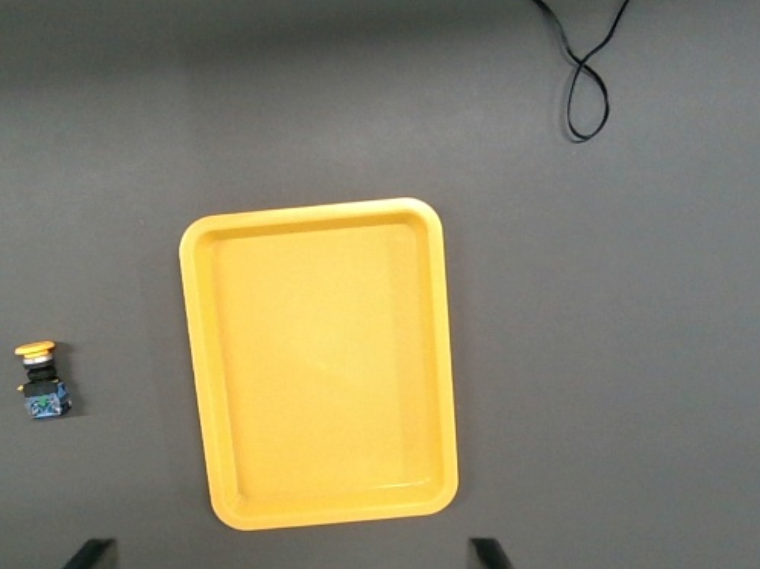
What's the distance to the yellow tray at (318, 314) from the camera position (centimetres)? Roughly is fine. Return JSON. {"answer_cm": 63}
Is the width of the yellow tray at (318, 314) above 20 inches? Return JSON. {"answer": false}
